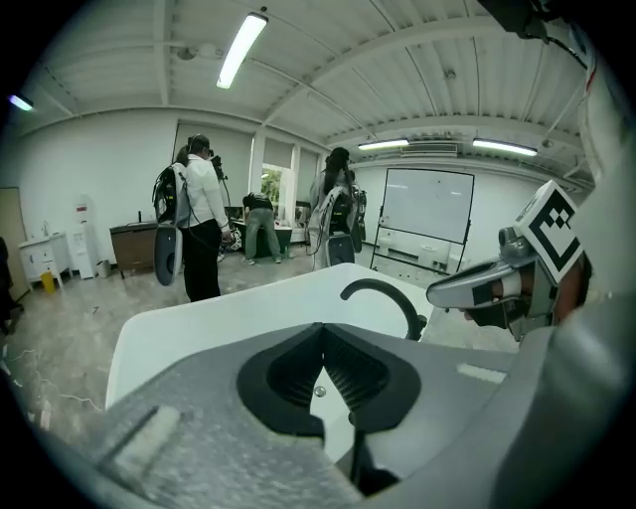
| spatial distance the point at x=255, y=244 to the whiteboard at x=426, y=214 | 2.54 metres |
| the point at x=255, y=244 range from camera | 2.30 metres |
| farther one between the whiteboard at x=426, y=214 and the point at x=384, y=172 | the point at x=384, y=172 |
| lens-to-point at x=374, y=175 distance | 3.90 metres |
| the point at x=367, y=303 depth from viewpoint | 1.08 metres |
